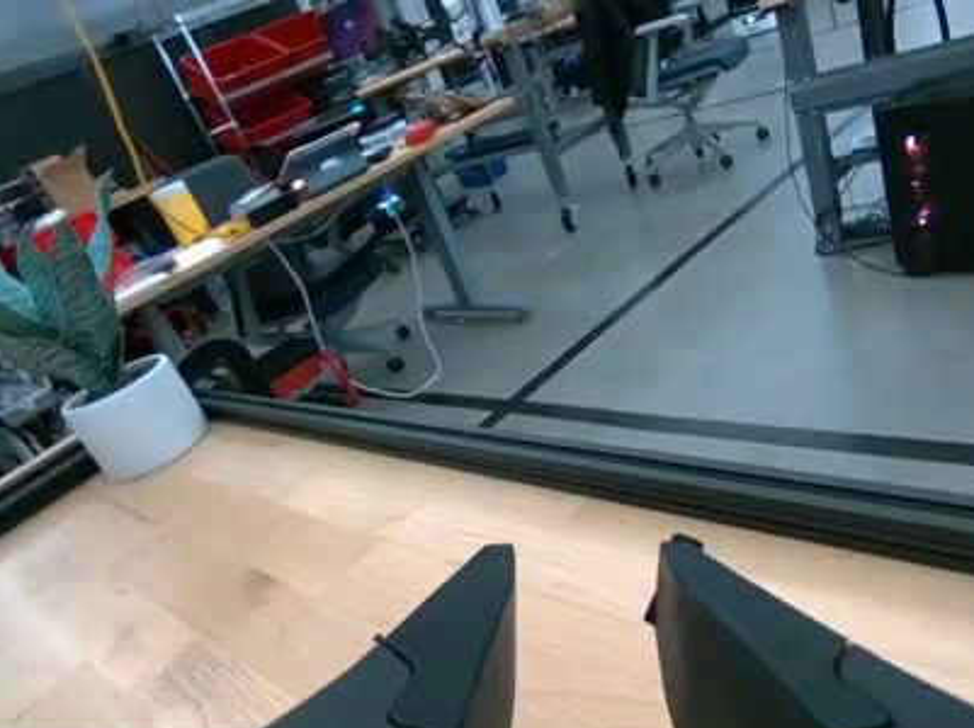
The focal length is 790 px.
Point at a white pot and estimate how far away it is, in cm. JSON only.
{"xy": [139, 425], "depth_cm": 65.3}
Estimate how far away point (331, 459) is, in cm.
55.7
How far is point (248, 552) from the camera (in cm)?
48.7
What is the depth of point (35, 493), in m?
0.693
